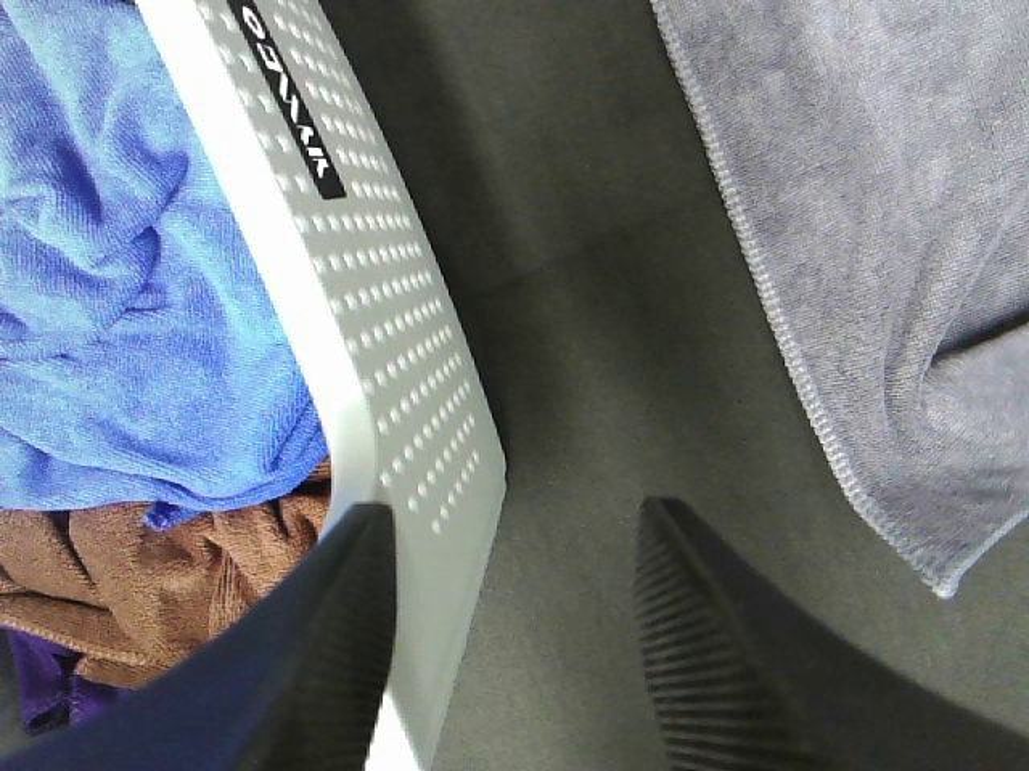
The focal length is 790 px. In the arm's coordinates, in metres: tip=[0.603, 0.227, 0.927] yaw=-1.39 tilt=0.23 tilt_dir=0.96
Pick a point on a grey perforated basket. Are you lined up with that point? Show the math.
Grey perforated basket: pixel (277, 105)
Where the gripper would land: (583, 334)
Offset right in the picture: about -0.066 m
Offset up in the picture: about 0.073 m
Picture right, in the arm's axes = (cos(yaw), sin(yaw)) = (cos(-1.39), sin(-1.39)) = (0.180, -0.984)
Picture up, in the arm's axes = (-sin(yaw), cos(yaw)) = (0.984, 0.180)
Move = offset right * picture right + offset up * picture up = -0.066 * (0.180, -0.984) + 0.073 * (0.984, 0.180) = (0.060, 0.078) m
Goal = tip + move = (0.603, 0.227) + (0.060, 0.078) = (0.663, 0.305) m
Distance to move = sqrt(0.060^2 + 0.078^2) = 0.098 m
Lined up (within 0.02 m)? 0.098 >= 0.02, so no
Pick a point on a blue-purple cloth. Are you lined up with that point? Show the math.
Blue-purple cloth: pixel (55, 697)
Where the gripper would land: (583, 334)
Offset right in the picture: about -0.203 m
Offset up in the picture: about -0.149 m
Picture right, in the arm's axes = (cos(yaw), sin(yaw)) = (cos(-1.39), sin(-1.39)) = (0.180, -0.984)
Picture up, in the arm's axes = (-sin(yaw), cos(yaw)) = (0.984, 0.180)
Move = offset right * picture right + offset up * picture up = -0.203 * (0.180, -0.984) + (-0.149) * (0.984, 0.180) = (-0.183, 0.173) m
Goal = tip + move = (0.603, 0.227) + (-0.183, 0.173) = (0.420, 0.400) m
Distance to move = sqrt((-0.183)^2 + 0.173^2) = 0.252 m
Lined up (within 0.02 m)? 0.252 >= 0.02, so no
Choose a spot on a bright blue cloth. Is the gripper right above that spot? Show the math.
Bright blue cloth: pixel (151, 384)
Where the gripper would land: (583, 334)
Offset right in the picture: about -0.143 m
Offset up in the picture: about -0.013 m
Picture right, in the arm's axes = (cos(yaw), sin(yaw)) = (cos(-1.39), sin(-1.39)) = (0.180, -0.984)
Picture up, in the arm's axes = (-sin(yaw), cos(yaw)) = (0.984, 0.180)
Move = offset right * picture right + offset up * picture up = -0.143 * (0.180, -0.984) + (-0.013) * (0.984, 0.180) = (-0.039, 0.138) m
Goal = tip + move = (0.603, 0.227) + (-0.039, 0.138) = (0.564, 0.365) m
Distance to move = sqrt((-0.039)^2 + 0.138^2) = 0.143 m
Lined up (within 0.02 m)? 0.143 >= 0.02, so no
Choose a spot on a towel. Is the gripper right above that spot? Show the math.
Towel: pixel (122, 593)
Where the gripper would land: (583, 334)
Offset right in the picture: about -0.149 m
Offset up in the picture: about -0.083 m
Picture right, in the arm's axes = (cos(yaw), sin(yaw)) = (cos(-1.39), sin(-1.39)) = (0.180, -0.984)
Picture up, in the arm's axes = (-sin(yaw), cos(yaw)) = (0.984, 0.180)
Move = offset right * picture right + offset up * picture up = -0.149 * (0.180, -0.984) + (-0.083) * (0.984, 0.180) = (-0.108, 0.132) m
Goal = tip + move = (0.603, 0.227) + (-0.108, 0.132) = (0.495, 0.359) m
Distance to move = sqrt((-0.108)^2 + 0.132^2) = 0.171 m
Lined up (within 0.02 m)? 0.171 >= 0.02, so no
